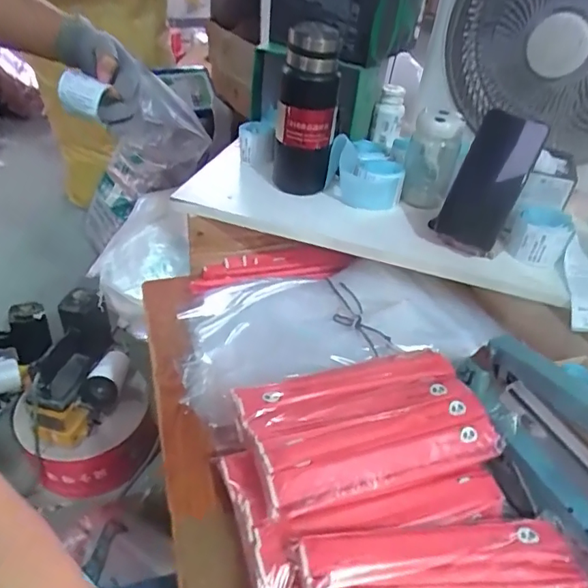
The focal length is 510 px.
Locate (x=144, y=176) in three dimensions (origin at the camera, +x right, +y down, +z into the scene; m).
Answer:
(-0.430, -0.339, 1.470)

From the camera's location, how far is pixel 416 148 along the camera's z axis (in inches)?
29.26

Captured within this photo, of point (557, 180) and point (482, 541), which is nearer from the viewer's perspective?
point (482, 541)

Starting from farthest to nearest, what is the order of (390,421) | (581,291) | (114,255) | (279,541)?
(114,255) → (581,291) → (390,421) → (279,541)

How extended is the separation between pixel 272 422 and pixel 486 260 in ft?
1.179

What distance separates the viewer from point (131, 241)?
3.889 feet

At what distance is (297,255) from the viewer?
30.99 inches

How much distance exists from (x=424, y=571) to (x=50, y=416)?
28.49 inches

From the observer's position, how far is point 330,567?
1.332 feet

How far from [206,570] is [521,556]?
274mm

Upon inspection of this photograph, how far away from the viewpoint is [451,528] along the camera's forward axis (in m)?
0.450

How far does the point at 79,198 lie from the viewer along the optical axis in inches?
67.14

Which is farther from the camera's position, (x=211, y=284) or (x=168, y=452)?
(x=211, y=284)

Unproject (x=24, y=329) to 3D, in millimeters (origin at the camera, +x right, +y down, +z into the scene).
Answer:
(-581, 77, 1098)

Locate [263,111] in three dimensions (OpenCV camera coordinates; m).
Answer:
(-0.049, -0.294, 0.821)

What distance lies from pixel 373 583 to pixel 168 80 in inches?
54.65

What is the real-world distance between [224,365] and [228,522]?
180 mm

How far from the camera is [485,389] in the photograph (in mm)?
551

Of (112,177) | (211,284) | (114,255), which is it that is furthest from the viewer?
(112,177)

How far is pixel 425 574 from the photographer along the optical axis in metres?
0.410

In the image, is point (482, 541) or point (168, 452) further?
point (168, 452)

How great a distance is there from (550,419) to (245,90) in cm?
128.7

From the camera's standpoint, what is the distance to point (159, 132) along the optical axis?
143.4 cm
